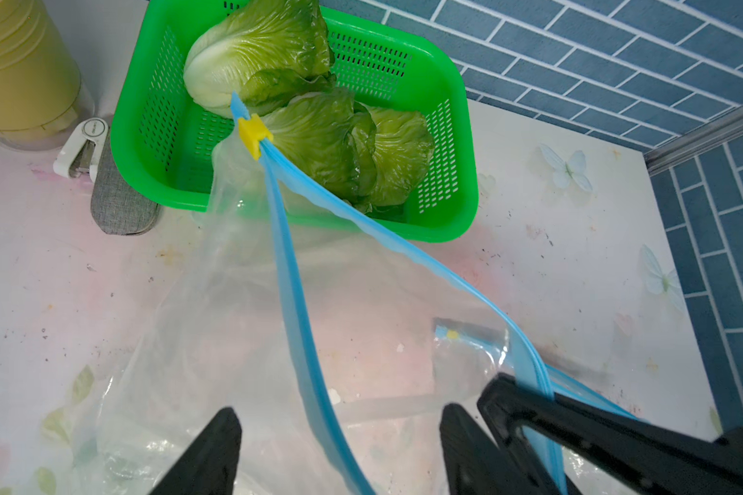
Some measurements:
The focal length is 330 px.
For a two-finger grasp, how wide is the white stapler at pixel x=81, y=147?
Around 3.9 centimeters.
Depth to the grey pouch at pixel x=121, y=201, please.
Around 32.8 centimeters.
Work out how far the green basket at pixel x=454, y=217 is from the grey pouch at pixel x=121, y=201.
Around 35.1 centimeters.
